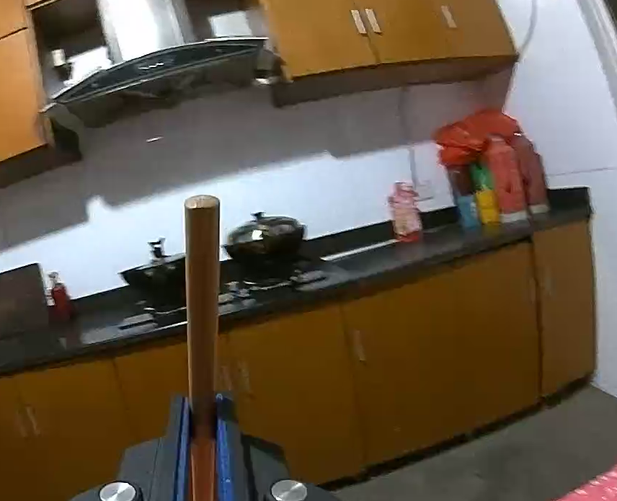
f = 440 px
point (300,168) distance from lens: 1.96 metres
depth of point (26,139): 1.38 metres
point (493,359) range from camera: 1.55 metres
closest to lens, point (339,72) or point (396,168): point (339,72)
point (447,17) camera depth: 1.69 metres
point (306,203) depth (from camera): 1.97 metres
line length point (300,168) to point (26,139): 1.15 metres
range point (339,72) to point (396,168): 0.58 metres
